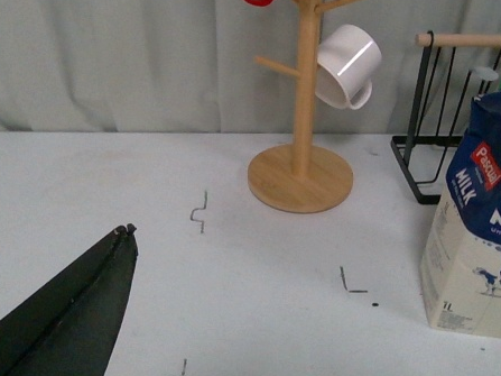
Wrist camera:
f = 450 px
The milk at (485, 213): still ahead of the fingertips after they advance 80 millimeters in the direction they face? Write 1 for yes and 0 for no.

1

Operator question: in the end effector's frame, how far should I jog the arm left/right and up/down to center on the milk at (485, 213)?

134 millimeters right; 123 millimeters down

